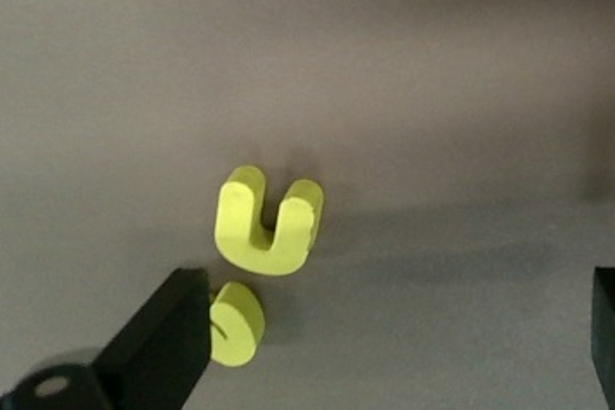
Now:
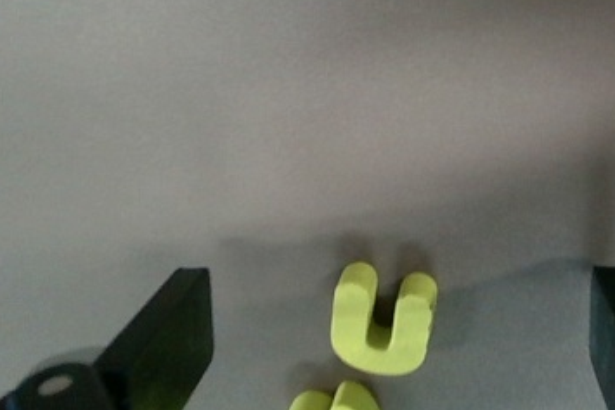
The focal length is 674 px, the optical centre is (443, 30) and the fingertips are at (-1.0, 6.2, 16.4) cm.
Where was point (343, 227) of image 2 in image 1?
[235, 130]
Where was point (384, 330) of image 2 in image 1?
[268, 232]
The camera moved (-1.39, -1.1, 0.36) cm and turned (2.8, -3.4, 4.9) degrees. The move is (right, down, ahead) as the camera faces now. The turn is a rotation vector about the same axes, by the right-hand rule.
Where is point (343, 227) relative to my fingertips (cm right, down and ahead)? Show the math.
Match in image 1: (235, 130)
Lens distortion: small
With the camera's turn undone = (235, 130) rotated by (-2.8, 3.4, -4.9) degrees = (287, 178)
Shift in x = 287 - 343 = -56 px
Pixels from centre = 287 - 443 = -156 px
Depth = (focal length × move right - pixels from centre × move ahead) / shift = (674 × (-1.39) - (-156) × 0.36) / (-56) = (-936.86 - (-56.16)) / (-56) = -880.7 / (-56) = 15.7 cm
Right of the camera = (x - centre x) × depth / focal length = (343 - 443) × 15.7 / 674 = -2.3 cm
Down from the camera = (y - centre y) × depth / focal length = (227 - 30) × 15.7 / 674 = 4.6 cm
Offset = (right, down, depth) - fingertips = (-2.3, 4.6, 15.7) - (-1.0, 6.2, 16.4) = (-1.3, -1.6, -0.7) cm
Between the fingers? maybe
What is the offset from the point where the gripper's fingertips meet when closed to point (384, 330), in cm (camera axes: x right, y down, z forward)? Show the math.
Match in image 1: (268, 232)
Lens distortion: small
With the camera's turn undone = (268, 232) rotated by (-2.8, 3.4, -4.9) degrees = (327, 278)
Shift in x = 327 - 384 = -57 px
Pixels from centre = 327 - 443 = -116 px
Depth = (focal length × move right - pixels from centre × move ahead) / shift = (674 × (-1.39) - (-116) × 0.36) / (-57) = (-936.86 - (-41.76)) / (-57) = -895.1 / (-57) = 15.7 cm
Right of the camera = (x - centre x) × depth / focal length = (384 - 443) × 15.7 / 674 = -1.4 cm
Down from the camera = (y - centre y) × depth / focal length = (330 - 30) × 15.7 / 674 = 7.0 cm
Offset = (right, down, depth) - fingertips = (-1.4, 7.0, 15.7) - (-1.0, 6.2, 16.4) = (-0.4, 0.8, -0.7) cm
Between the fingers? yes
